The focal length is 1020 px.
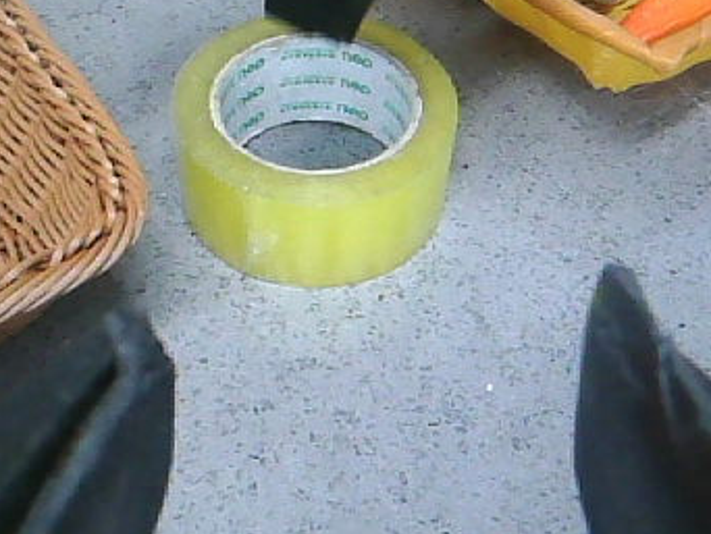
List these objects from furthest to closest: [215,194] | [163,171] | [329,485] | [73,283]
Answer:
[163,171], [215,194], [329,485], [73,283]

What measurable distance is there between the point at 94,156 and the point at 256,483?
0.12m

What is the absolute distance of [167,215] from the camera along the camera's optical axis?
415 mm

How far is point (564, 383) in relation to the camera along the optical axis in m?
0.37

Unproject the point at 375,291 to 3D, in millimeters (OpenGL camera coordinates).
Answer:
(8, -9, -395)

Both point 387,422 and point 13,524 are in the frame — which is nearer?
point 13,524

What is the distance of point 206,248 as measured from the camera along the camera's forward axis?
0.41 metres

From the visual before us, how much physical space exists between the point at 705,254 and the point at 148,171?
0.23 metres

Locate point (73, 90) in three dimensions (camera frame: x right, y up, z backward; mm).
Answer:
(-99, 62, -359)

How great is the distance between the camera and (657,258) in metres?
0.41

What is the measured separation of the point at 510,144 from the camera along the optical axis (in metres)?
0.45

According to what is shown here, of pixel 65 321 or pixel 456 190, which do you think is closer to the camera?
pixel 65 321

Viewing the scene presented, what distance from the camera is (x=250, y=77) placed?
0.42 m

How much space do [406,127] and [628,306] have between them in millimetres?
304

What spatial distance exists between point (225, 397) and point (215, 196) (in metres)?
0.07

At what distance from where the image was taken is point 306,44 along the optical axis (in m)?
0.42

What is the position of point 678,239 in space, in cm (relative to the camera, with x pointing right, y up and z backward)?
(13.3, 1.1, -41.7)

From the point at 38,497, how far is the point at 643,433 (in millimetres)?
55

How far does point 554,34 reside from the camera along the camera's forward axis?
0.43m

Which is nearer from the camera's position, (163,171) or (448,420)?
(448,420)

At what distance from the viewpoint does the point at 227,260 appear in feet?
1.30

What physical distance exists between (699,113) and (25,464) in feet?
1.42

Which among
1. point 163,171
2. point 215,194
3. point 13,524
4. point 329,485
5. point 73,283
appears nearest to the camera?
point 13,524
